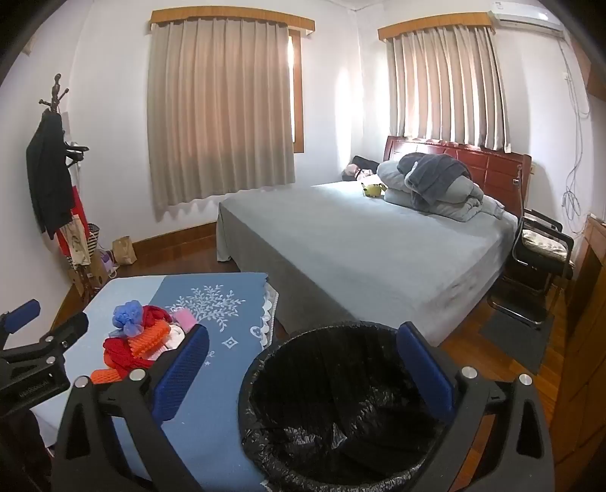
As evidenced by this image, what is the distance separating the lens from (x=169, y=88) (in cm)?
163.4

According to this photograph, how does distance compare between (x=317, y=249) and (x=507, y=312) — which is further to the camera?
(x=507, y=312)

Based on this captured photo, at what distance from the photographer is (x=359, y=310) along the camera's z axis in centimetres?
75.1

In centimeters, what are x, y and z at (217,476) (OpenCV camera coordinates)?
(-12.3, 28.8, 28.5)

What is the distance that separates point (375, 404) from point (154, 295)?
630 mm

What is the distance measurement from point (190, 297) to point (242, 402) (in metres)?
0.381

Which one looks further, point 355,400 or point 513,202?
point 513,202

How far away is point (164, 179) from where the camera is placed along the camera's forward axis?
1.886 meters

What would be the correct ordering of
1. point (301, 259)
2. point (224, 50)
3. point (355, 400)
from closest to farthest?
1. point (355, 400)
2. point (301, 259)
3. point (224, 50)

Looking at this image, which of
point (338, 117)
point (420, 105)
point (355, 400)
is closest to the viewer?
point (355, 400)

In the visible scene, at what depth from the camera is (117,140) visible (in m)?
1.608

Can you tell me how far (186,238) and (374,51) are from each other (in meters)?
2.654

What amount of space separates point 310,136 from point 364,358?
2.352m

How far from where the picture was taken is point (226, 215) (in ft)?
5.647

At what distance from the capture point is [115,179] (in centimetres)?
169.6

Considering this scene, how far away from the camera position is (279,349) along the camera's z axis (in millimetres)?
489

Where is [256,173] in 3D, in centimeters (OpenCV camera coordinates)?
(-43.7, -74.8, 221.9)

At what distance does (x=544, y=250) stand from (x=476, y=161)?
999 millimetres

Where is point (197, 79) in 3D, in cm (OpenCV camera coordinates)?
(-86.1, -142.8, 171.2)

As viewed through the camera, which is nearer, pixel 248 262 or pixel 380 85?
pixel 248 262

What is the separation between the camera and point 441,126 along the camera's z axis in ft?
6.651

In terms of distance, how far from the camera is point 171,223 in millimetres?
2059

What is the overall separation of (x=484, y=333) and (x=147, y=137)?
2613 mm
